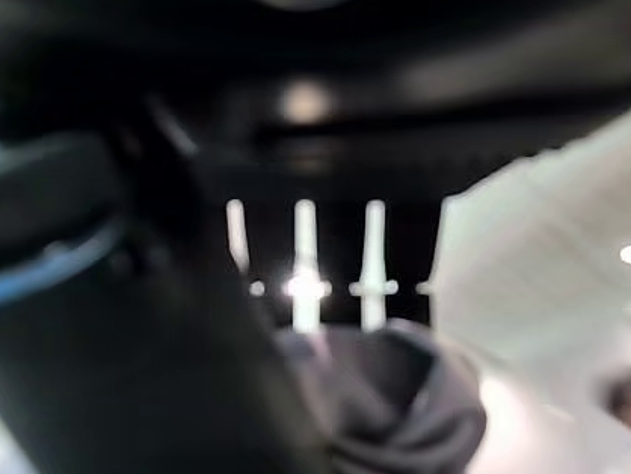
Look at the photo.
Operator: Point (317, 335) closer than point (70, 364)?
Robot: No
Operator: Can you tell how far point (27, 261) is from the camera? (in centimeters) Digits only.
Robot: 6.2
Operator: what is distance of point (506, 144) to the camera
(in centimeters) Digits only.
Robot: 6.7
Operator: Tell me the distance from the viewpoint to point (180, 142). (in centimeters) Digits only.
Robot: 6.6
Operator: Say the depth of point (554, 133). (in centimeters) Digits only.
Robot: 6.6
